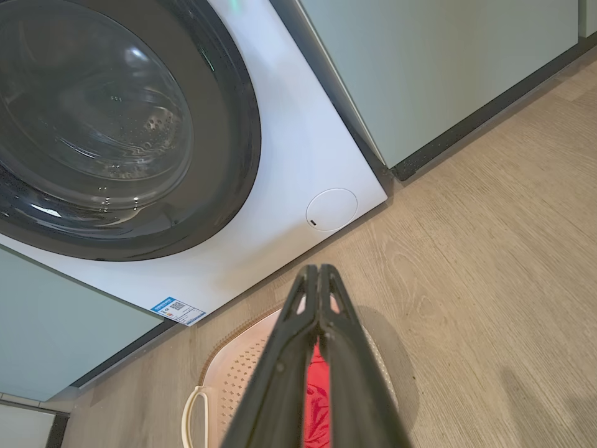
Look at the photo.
basket position in the image: (236, 367)
estimated 3D distance, the surface at (107, 78) to the surface at (221, 268) (centimetres): 41
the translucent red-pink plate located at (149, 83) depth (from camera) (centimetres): No translucent red-pink plate visible
